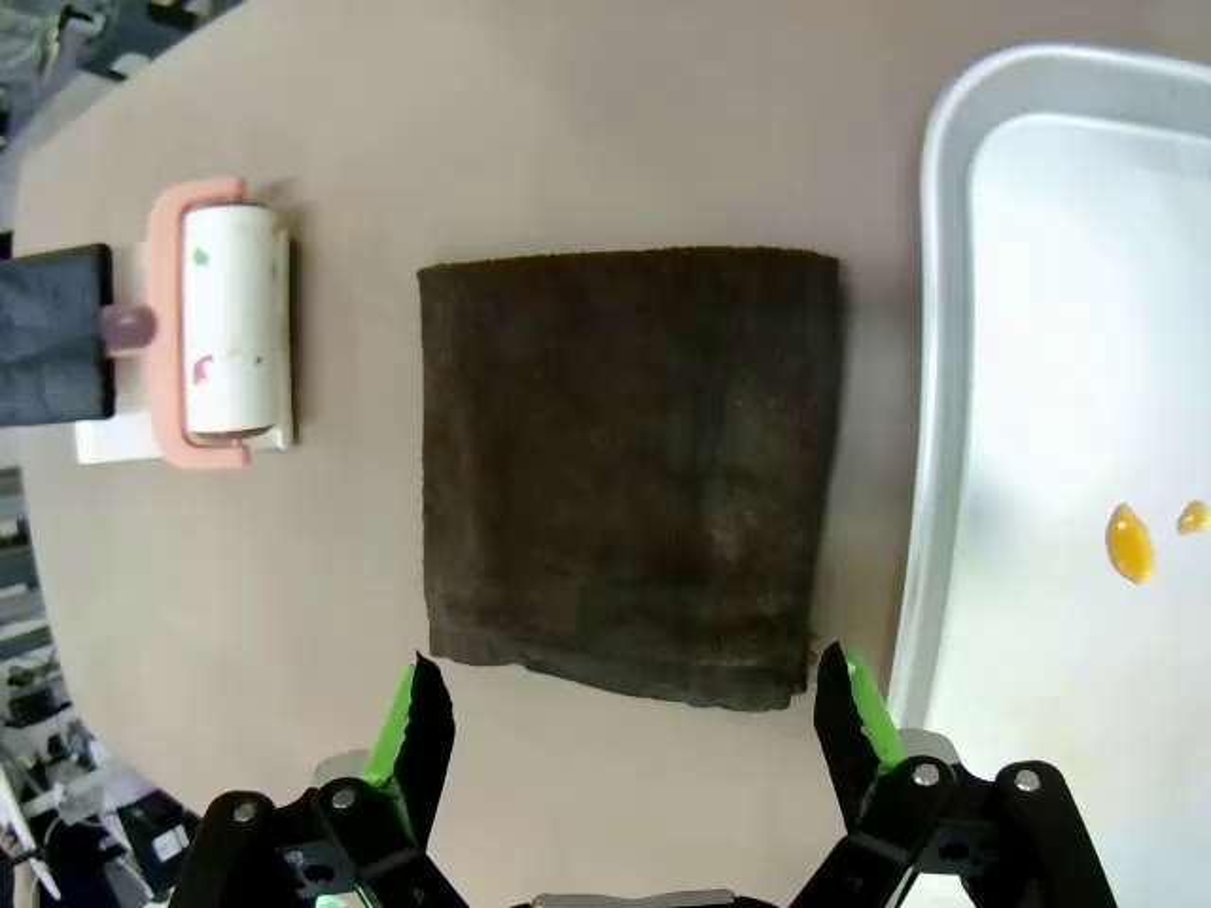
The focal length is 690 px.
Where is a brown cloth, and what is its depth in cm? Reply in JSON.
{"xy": [632, 405], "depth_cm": 23.8}
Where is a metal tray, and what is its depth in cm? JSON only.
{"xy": [1066, 171], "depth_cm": 17.3}
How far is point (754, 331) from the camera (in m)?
0.217
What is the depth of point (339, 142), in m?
0.288
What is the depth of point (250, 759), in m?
0.402
